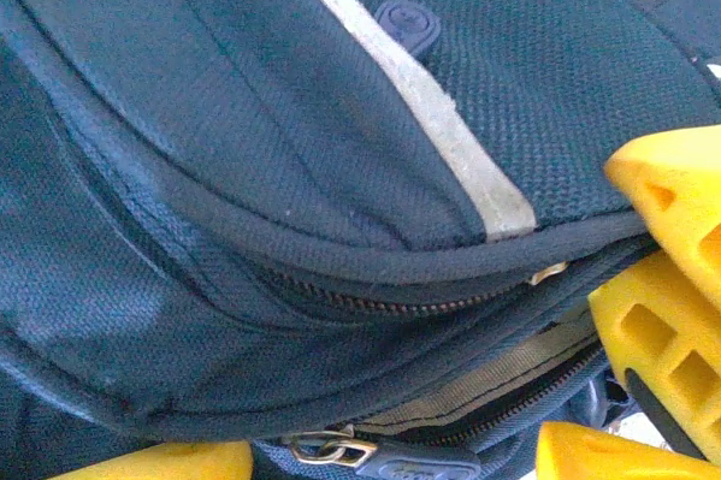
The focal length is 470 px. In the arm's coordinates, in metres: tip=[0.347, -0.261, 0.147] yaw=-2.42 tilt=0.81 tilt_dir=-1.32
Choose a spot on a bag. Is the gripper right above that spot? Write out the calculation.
Bag: at (278, 227)
Spot straight below the gripper: (386, 450)
Gap right in the image: about -0.030 m
Gap up in the image: about 0.034 m
Image right, in the arm's axes = (cos(yaw), sin(yaw)) = (cos(-2.42), sin(-2.42)) = (-0.751, -0.661)
Image up, in the arm's axes = (-sin(yaw), cos(yaw)) = (0.661, -0.751)
Move = gap right * image right + gap up * image up = -0.030 * (-0.751, -0.661) + 0.034 * (0.661, -0.751) = (0.045, -0.006) m
Target = tip + move = (0.347, -0.261) + (0.045, -0.006) = (0.392, -0.267) m
Length of the move = sqrt(0.045^2 + (-0.006)^2) = 0.045 m
Lined up (within 0.02 m)? 0.045 >= 0.02, so no
